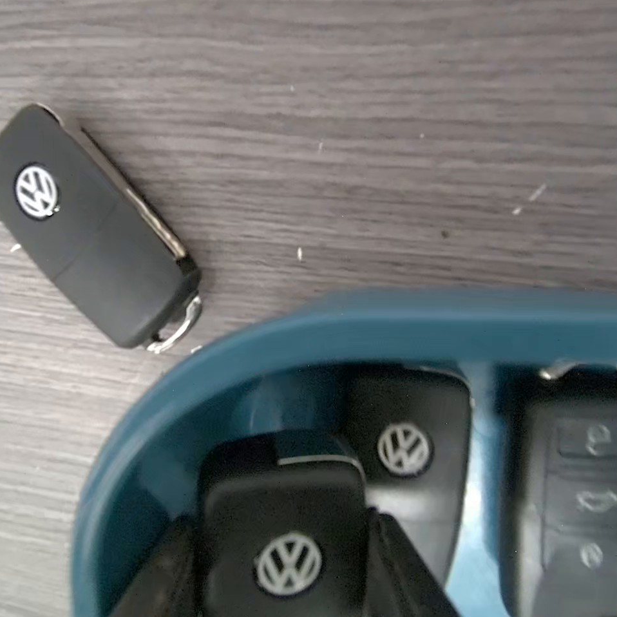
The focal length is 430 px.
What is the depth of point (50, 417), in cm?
14.8
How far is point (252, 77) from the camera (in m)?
0.112
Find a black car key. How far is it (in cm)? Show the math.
Pixel: (285, 599)
Opposite edges: (199, 564), (364, 564)
Apparent size = 364 - 199 = 165 px
Real size ≈ 3.0 cm
Depth = focal length * real size / apparent size = 430 * 3.0 / 165 = 7.8 cm
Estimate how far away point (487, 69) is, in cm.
10.1
